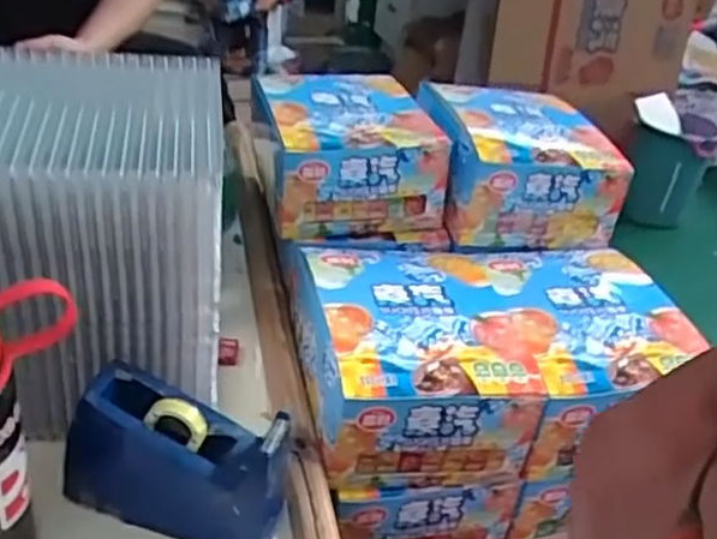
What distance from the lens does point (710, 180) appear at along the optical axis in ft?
7.872

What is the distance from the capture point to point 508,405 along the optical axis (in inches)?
22.67

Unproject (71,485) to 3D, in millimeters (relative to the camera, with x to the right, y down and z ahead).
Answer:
(-184, 139, 520)

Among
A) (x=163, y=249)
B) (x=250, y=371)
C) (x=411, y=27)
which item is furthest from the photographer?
(x=411, y=27)

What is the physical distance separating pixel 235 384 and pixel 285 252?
141mm

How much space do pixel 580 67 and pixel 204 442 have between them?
190.6cm

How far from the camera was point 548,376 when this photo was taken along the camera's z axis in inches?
23.27

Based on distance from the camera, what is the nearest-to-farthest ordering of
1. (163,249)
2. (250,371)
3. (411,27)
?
1. (163,249)
2. (250,371)
3. (411,27)

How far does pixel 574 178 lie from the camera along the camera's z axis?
0.719m

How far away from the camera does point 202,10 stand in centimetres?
202.5

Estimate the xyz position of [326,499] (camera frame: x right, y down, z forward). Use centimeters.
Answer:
(-2.2, 15.3, 54.0)

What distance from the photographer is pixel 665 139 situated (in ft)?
7.166

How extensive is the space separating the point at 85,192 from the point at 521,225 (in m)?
0.419

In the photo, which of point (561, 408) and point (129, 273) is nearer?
point (129, 273)

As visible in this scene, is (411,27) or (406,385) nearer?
(406,385)

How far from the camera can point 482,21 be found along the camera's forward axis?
2398 millimetres

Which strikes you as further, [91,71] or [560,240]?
[560,240]

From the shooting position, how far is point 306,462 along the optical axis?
22.18 inches

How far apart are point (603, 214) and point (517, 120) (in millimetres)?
119

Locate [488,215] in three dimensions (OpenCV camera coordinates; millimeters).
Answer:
(116, -48, 725)

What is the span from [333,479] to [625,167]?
38.8cm

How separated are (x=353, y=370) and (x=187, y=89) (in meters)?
0.228

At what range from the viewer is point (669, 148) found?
2.173m
